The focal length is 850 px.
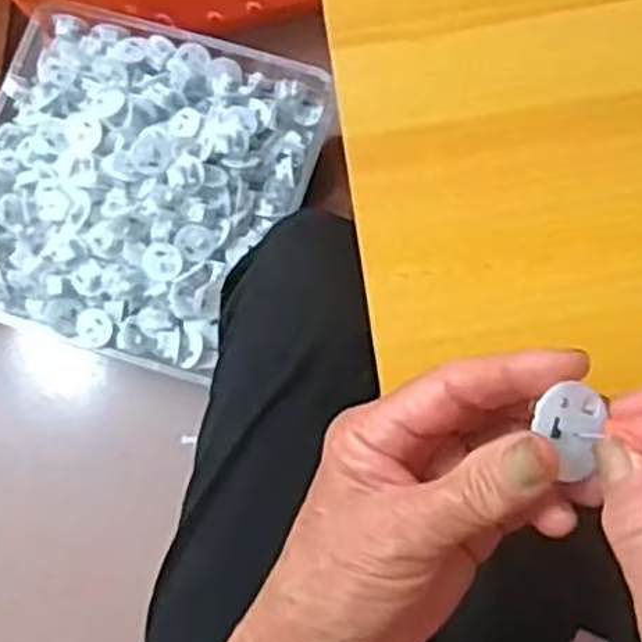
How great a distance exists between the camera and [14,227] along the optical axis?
2.550 ft

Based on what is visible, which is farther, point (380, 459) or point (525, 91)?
point (525, 91)

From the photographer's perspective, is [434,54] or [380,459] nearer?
[380,459]

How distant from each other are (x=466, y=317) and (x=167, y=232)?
1.392 feet

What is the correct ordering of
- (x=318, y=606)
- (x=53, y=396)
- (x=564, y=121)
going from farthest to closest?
(x=53, y=396) → (x=564, y=121) → (x=318, y=606)

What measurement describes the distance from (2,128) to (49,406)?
0.31 m

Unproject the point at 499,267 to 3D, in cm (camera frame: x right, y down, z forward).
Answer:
(8.0, -2.4, 37.2)

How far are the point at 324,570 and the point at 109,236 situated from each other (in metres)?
0.52

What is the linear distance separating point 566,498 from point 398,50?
223mm

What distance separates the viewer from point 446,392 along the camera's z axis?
0.978 ft

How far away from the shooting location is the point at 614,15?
0.39 meters

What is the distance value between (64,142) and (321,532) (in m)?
0.60

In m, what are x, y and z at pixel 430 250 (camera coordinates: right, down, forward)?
(0.049, -0.032, 0.375)

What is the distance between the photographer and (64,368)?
94.7cm

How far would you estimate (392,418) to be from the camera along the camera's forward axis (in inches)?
11.86

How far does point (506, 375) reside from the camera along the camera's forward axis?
290 mm

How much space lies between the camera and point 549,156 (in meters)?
0.38

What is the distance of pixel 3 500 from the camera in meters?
0.94

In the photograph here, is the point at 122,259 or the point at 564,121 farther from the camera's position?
the point at 122,259

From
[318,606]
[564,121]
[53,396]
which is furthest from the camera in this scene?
[53,396]

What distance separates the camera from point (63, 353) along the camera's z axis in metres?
0.94

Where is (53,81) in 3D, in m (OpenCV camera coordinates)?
(-0.252, -0.228, 0.814)

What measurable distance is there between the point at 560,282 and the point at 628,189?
0.06 meters
